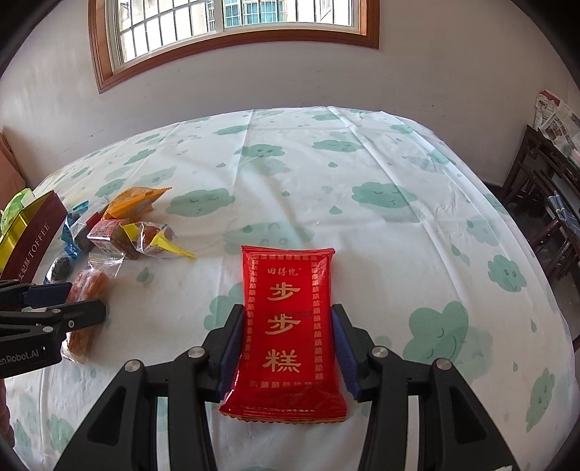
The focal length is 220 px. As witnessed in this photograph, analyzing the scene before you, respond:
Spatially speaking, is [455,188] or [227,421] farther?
[455,188]

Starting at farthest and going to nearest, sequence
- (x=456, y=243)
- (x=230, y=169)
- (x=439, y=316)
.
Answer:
(x=230, y=169) → (x=456, y=243) → (x=439, y=316)

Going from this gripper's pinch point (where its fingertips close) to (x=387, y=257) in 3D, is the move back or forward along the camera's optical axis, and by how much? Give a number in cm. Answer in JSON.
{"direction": "forward", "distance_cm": 2.4}

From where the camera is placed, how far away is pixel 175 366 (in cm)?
6.5

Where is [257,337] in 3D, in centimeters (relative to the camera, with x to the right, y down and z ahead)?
(-1.4, 4.3, 10.5)

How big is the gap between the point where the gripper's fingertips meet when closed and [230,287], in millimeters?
41

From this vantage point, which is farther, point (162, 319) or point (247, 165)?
point (247, 165)

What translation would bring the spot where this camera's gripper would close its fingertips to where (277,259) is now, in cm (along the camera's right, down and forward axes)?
(-0.6, -3.1, 0.8)

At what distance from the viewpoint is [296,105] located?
36.93 inches

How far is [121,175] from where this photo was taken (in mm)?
273

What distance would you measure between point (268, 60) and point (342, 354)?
1.152 m

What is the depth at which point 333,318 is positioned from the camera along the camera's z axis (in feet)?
0.351

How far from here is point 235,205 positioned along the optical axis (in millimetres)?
197

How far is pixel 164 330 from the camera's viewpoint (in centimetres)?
12.2

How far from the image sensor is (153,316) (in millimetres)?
127

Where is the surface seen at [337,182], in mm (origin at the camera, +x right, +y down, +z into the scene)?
(53, -70, 217)

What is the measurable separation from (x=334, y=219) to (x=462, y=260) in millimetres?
122

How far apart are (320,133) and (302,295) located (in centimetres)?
28.3

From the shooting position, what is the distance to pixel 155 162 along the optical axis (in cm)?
28.4

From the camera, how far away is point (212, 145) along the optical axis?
0.299m

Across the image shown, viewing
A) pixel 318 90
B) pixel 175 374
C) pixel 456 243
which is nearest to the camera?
pixel 175 374

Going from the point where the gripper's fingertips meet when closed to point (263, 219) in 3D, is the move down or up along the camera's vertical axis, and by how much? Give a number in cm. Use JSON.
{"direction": "up", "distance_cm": 6.3}

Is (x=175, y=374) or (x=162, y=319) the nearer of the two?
(x=175, y=374)

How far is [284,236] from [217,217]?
64 mm

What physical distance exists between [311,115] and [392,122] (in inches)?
6.78

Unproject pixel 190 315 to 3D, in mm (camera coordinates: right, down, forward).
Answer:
(-60, 41, 129)

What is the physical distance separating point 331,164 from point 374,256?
5.41 inches
